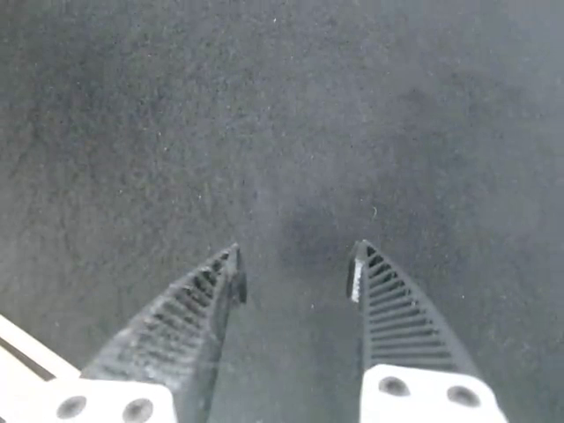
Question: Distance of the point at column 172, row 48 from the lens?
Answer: 19.0 centimetres

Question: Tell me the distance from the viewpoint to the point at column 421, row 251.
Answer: 18.7 centimetres

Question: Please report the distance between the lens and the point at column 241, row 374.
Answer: 16.9 centimetres

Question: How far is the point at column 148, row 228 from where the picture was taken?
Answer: 17.4 centimetres

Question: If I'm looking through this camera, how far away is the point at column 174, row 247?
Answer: 17.4 centimetres

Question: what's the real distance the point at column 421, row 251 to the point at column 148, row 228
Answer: 12.5 centimetres

